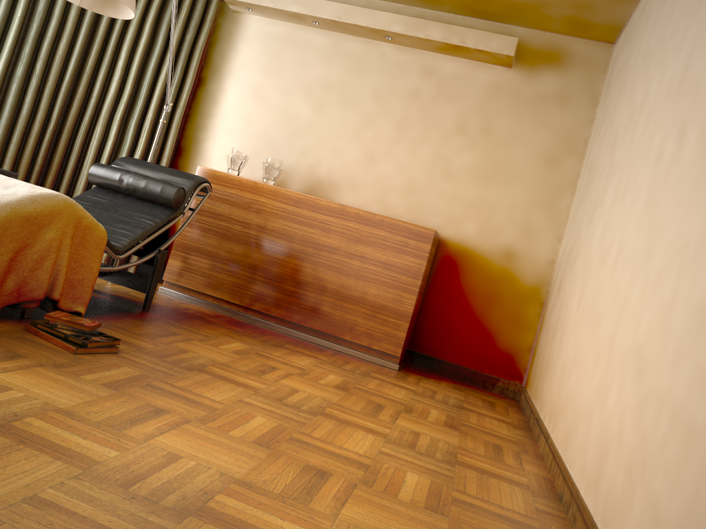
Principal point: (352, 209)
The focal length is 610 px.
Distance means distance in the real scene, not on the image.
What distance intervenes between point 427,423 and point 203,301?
195cm

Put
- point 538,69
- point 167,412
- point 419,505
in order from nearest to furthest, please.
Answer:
point 419,505 → point 167,412 → point 538,69

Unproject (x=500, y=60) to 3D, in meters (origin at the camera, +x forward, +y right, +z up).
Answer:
(4.18, 1.02, 1.02)

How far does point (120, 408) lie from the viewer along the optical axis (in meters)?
1.73

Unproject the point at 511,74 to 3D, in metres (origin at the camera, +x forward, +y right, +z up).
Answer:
(4.26, 1.11, 0.95)

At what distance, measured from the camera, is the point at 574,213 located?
3847mm

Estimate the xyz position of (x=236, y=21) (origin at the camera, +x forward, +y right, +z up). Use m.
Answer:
(4.74, -0.90, 1.47)

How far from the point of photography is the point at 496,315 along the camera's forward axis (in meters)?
4.07

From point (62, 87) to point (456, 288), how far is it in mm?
2979

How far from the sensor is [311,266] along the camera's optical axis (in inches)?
154

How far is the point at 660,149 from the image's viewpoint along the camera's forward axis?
2067mm

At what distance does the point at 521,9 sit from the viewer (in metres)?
4.03

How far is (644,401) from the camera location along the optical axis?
1.51 meters

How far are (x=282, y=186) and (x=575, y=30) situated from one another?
2.30 meters

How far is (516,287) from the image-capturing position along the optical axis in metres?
4.07

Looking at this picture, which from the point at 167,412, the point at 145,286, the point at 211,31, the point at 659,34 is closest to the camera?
the point at 167,412

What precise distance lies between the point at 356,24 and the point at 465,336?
90.1 inches

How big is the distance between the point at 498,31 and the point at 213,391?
3262 mm

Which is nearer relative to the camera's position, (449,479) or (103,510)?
(103,510)

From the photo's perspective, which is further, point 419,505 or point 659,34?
point 659,34

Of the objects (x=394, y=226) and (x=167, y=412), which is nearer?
(x=167, y=412)

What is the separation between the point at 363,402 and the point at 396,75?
255 cm

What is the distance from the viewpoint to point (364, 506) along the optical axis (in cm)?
155
